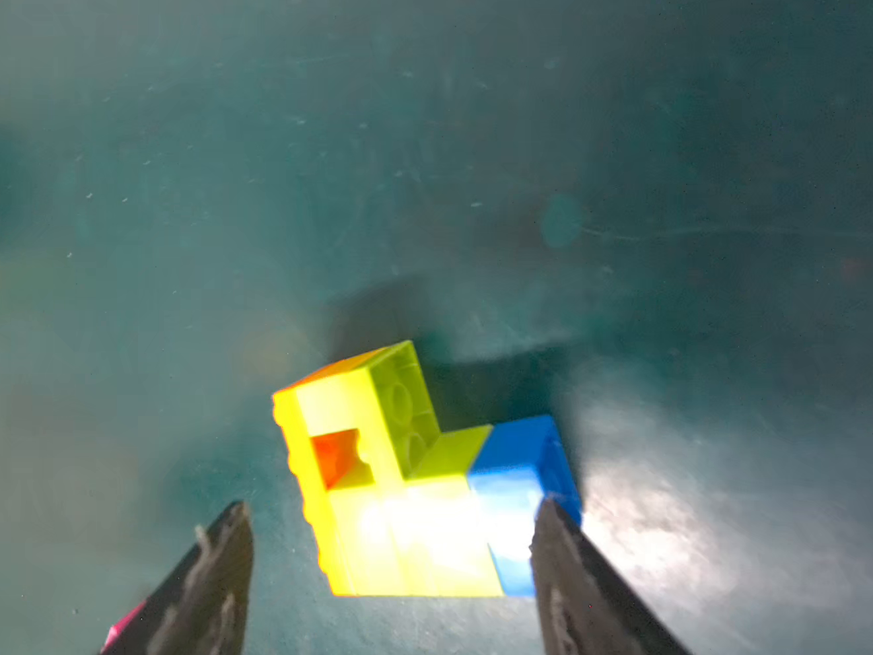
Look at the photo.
what's the side-to-side gap from the fingers to the blue lego brick @ (518, 472)
(in cm) Roughly is fine. Tell me briefly.
Close to 3 centimeters to the right.
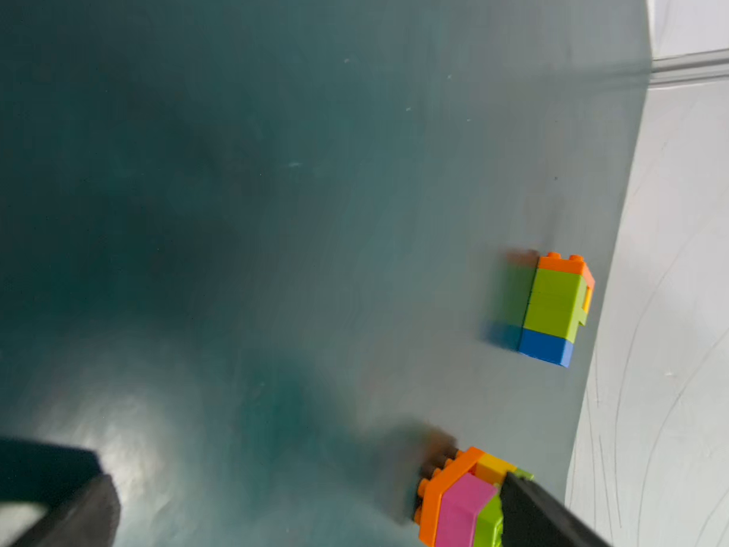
what's the side-to-side gap from the fingers to the magenta brick @ (469, 496)
(in cm) Roughly is fine. Tell me briefly.
Close to 8 centimeters to the right.
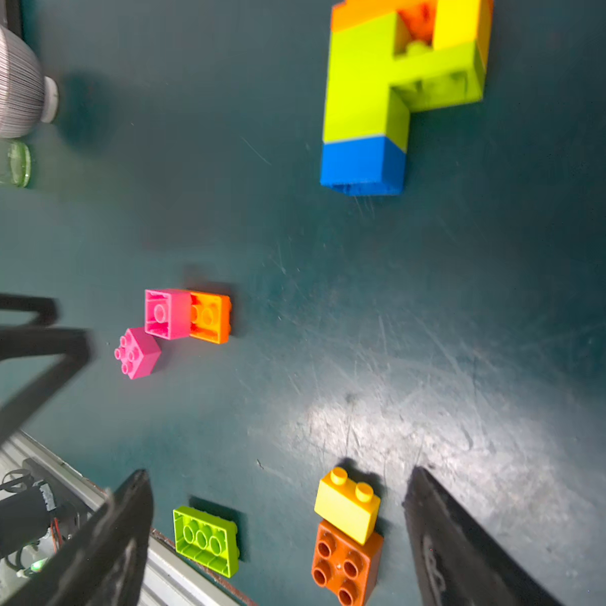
what's the side-to-side gap from the fingers to the yellow brick @ (349, 503)
(in cm) Roughly is fine. Tell me briefly.
Close to 4 centimeters to the right.
